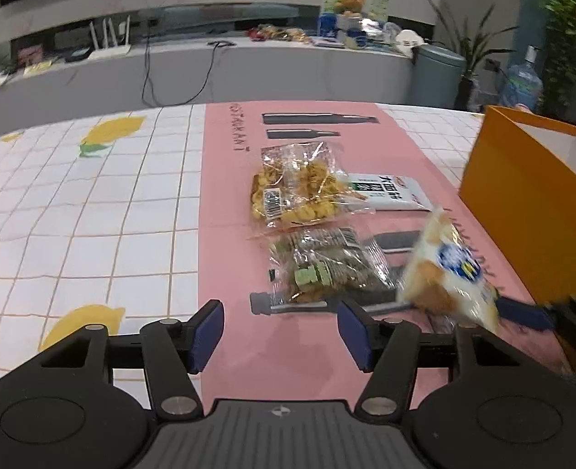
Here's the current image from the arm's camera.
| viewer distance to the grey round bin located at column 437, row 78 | 140.4 centimeters |
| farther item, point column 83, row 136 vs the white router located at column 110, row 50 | The white router located at column 110, row 50 |
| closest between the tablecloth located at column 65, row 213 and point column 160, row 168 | The tablecloth located at column 65, row 213 |
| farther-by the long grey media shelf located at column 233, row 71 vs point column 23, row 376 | 131.5 centimeters |
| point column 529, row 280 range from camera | 25.7 centimeters |
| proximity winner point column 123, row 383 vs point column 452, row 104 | Point column 123, row 383 |
